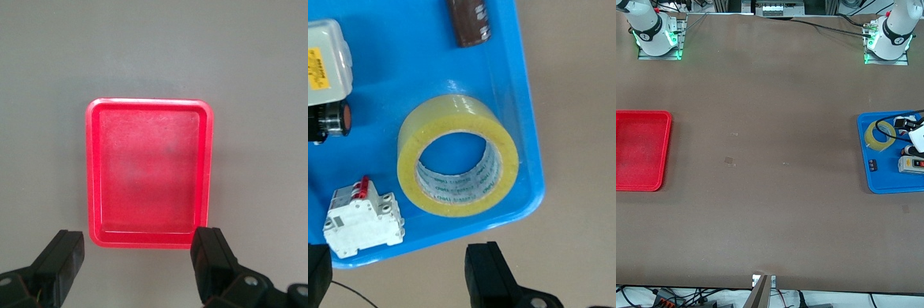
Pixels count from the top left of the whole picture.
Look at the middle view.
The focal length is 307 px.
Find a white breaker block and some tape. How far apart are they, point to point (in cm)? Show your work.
White breaker block: at (362, 223), depth ≈ 31.4 cm
Tape: at (458, 157), depth ≈ 33.0 cm
Gap across the image ≈ 12.1 cm
Depth gap = 33.0 − 31.4 = 1.6 cm
Straight-line distance = √(gap across the image² + depth gap²) = √(12.1² + 1.6²) = 12.2 cm
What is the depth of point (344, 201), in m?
0.310
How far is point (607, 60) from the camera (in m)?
0.289
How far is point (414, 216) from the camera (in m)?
0.356
